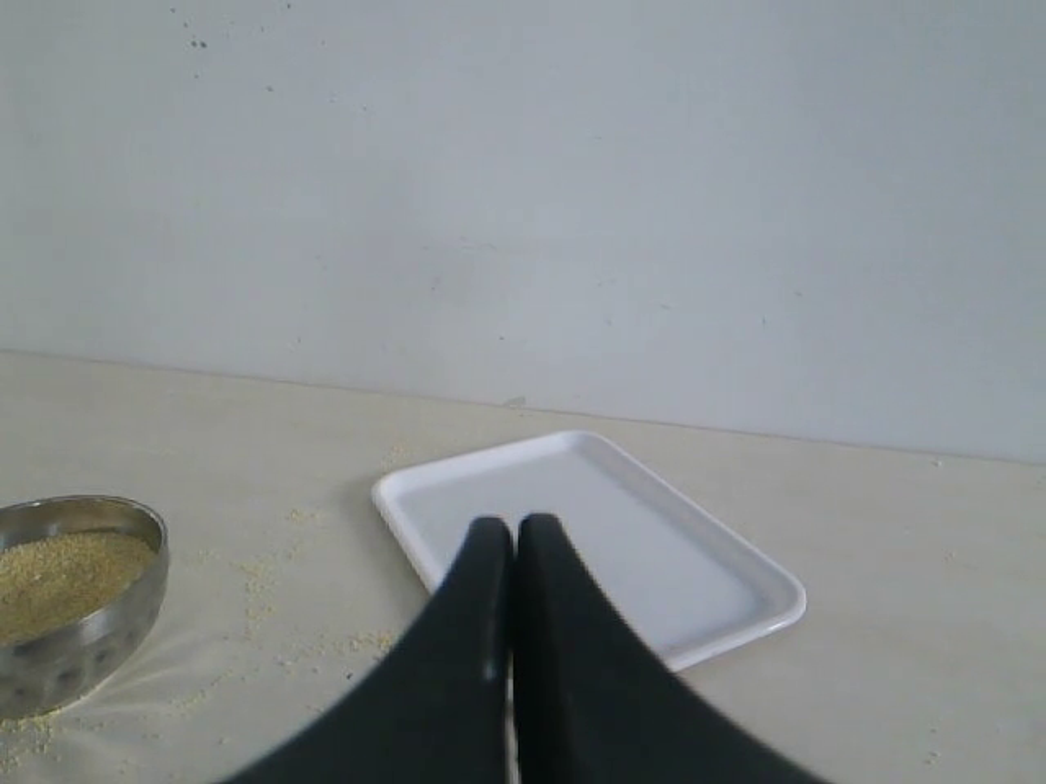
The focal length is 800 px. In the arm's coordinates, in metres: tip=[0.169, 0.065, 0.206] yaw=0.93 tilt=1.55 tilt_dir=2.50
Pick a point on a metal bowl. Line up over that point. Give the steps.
Metal bowl: at (49, 670)
Where the gripper would land: below the image
Gap right in the image ≈ -0.215 m
Gap up in the image ≈ 0.191 m
Image right, in the arm's axes = (cos(yaw), sin(yaw)) = (cos(0.93), sin(0.93)) = (0.598, 0.802)
Image up, in the arm's axes = (-sin(yaw), cos(yaw)) = (-0.802, 0.598)
Move = gap right · image right + gap up · image up = -0.215 · (0.598, 0.802) + 0.191 · (-0.802, 0.598) = (-0.282, -0.058) m
New position = tip + move = (0.169, 0.065) + (-0.282, -0.058) = (-0.113, 0.007) m
Distance to move = √((-0.282)² + (-0.058)²) = 0.288 m
Already lined up (within 0.02 m)? 0.288 ≥ 0.02, so no
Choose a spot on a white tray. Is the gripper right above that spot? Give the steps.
White tray: at (692, 587)
Where the gripper would land: below the image
Gap right in the image ≈ 0.100 m
Gap up in the image ≈ 0.301 m
Image right, in the arm's axes = (cos(yaw), sin(yaw)) = (cos(0.93), sin(0.93)) = (0.598, 0.802)
Image up, in the arm's axes = (-sin(yaw), cos(yaw)) = (-0.802, 0.598)
Move = gap right · image right + gap up · image up = 0.100 · (0.598, 0.802) + 0.301 · (-0.802, 0.598) = (-0.182, 0.260) m
New position = tip + move = (0.169, 0.065) + (-0.182, 0.260) = (-0.013, 0.325) m
Distance to move = √((-0.182)² + 0.260²) = 0.317 m
Lined up (within 0.02 m)? 0.317 ≥ 0.02, so no
